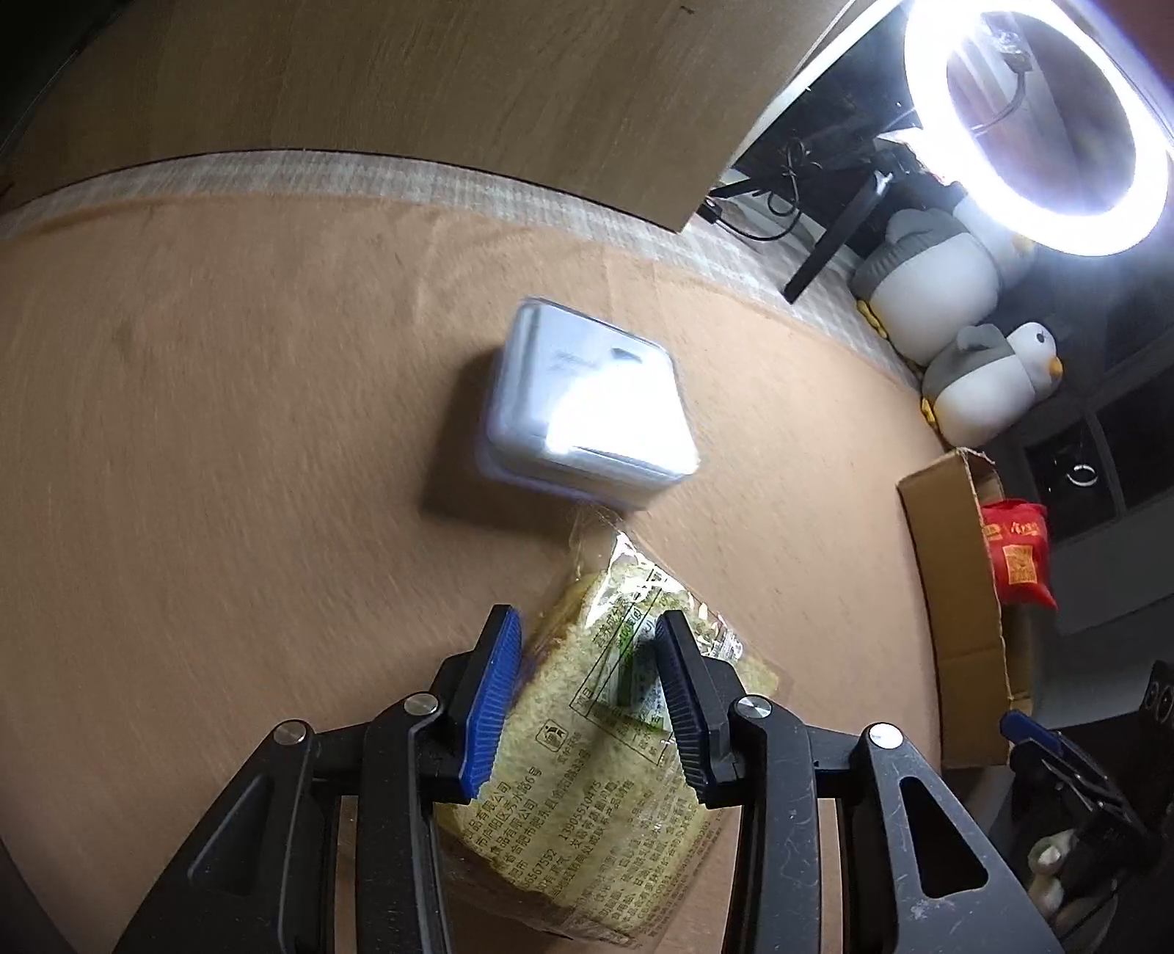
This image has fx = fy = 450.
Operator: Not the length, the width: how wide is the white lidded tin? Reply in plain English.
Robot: About 7.5 cm across.
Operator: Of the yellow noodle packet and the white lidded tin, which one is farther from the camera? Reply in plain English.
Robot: It's the white lidded tin.
